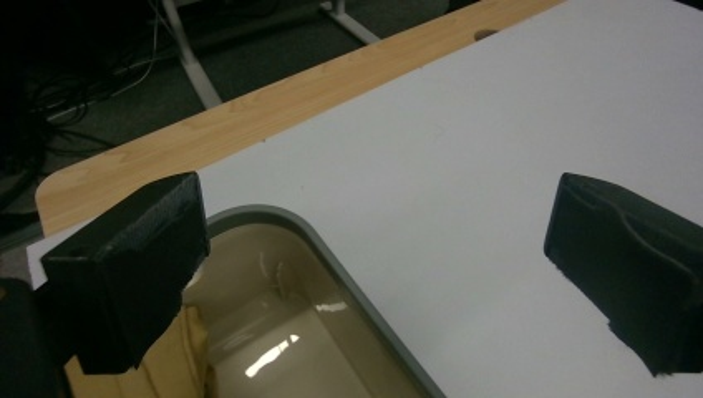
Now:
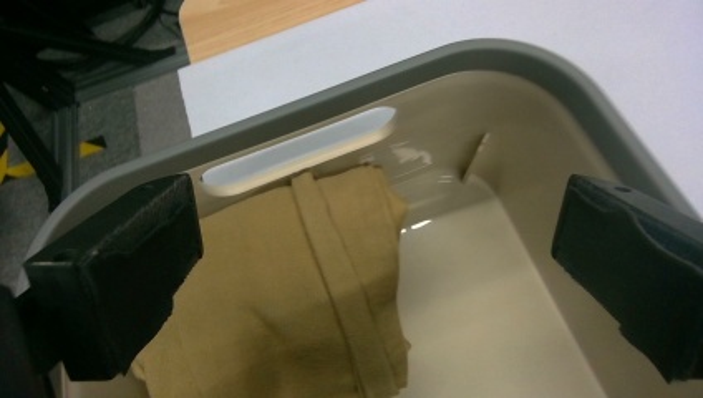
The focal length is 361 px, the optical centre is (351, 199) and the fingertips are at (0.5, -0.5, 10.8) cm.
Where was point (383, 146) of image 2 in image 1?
[196, 290]
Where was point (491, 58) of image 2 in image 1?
[257, 216]
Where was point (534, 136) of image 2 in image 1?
[302, 261]
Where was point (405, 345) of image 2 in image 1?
out of view
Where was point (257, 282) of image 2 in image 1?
out of view
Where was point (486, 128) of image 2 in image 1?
[277, 258]
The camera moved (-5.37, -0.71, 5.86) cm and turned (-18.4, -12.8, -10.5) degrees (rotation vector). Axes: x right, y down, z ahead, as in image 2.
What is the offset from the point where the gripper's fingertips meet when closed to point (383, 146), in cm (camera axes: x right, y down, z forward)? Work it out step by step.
Same point in image 1: (196, 290)
Lens distortion: small
Corrected for the turn = (196, 290) rotated by (18.4, 12.8, 10.5) degrees = (284, 150)
Shift in x = 284 − 383 = -99 px
Pixels from centre = 284 − 351 = -67 px
Depth = (focal length × move right − pixels from centre × move ahead) / shift = (361 × (-5.37) − (-67) × 5.86) / (-99) = (-1938.57 − (-392.62)) / (-99) = -1545.95 / (-99) = 15.6 cm
Right of the camera = (x − centre x) × depth / focal length = (383 − 351) × 15.6 / 361 = 1.4 cm
Down from the camera = (y − centre y) × depth / focal length = (146 − 199) × 15.6 / 361 = -2.3 cm
From the fingertips = (right, down, depth) − fingertips = (1.4, -2.3, 15.6) − (0.5, -0.5, 10.8) = (0.9, -1.8, 4.8) cm
Would the fingertips close on that exact spot? no
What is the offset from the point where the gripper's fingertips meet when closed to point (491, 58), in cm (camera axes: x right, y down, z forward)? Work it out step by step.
Same point in image 1: (257, 216)
Lens distortion: small
Corrected for the turn = (257, 216) rotated by (18.4, 12.8, 10.5) degrees = (347, 89)
Shift in x = 347 − 491 = -144 px
Pixels from centre = 347 − 351 = -4 px
Depth = (focal length × move right − pixels from centre × move ahead) / shift = (361 × (-5.37) − (-4) × 5.86) / (-144) = (-1938.57 − (-23.44)) / (-144) = -1915.13 / (-144) = 13.3 cm
Right of the camera = (x − centre x) × depth / focal length = (491 − 351) × 13.3 / 361 = 5.2 cm
Down from the camera = (y − centre y) × depth / focal length = (58 − 199) × 13.3 / 361 = -5.2 cm
From the fingertips = (right, down, depth) − fingertips = (5.2, -5.2, 13.3) − (0.5, -0.5, 10.8) = (4.7, -4.7, 2.5) cm
Would the fingertips close on that exact spot? no
